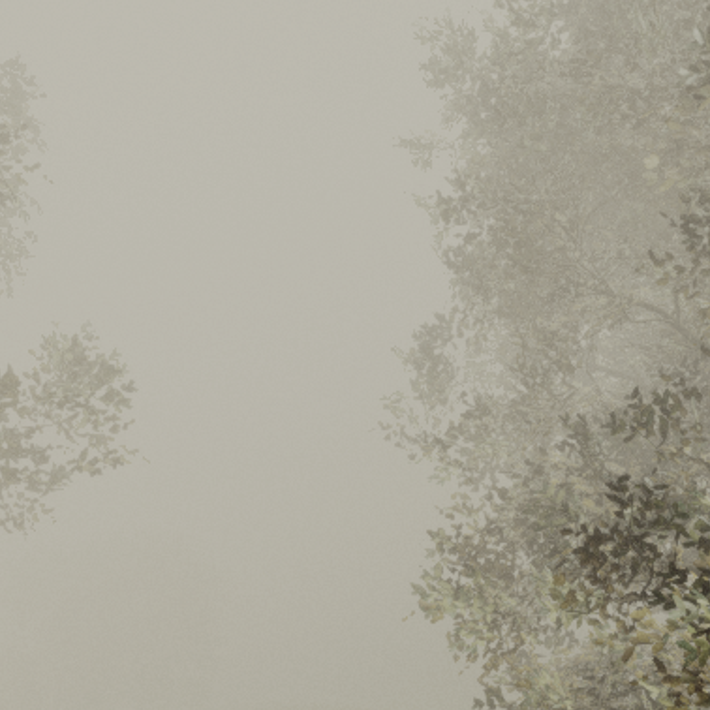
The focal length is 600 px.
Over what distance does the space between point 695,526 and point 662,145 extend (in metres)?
6.50

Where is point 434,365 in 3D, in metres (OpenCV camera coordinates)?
(1.90, 0.32, 13.66)

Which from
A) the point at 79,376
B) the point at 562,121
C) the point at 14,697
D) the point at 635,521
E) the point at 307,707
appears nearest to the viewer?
the point at 635,521

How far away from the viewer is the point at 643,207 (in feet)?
36.8

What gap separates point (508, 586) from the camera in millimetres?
9578

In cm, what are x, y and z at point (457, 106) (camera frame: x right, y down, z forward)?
(185, -417, 1090)

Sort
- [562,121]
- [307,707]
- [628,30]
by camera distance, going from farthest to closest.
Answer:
[307,707] → [562,121] → [628,30]

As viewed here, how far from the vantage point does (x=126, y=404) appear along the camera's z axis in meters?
11.2

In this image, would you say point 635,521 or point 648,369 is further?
point 648,369

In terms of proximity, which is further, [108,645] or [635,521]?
[108,645]

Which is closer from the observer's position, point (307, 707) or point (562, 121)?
point (562, 121)

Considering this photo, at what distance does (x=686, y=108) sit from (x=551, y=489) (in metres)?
5.30

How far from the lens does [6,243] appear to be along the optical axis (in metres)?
14.8

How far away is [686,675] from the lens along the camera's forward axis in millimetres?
4733

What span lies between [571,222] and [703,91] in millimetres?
5015
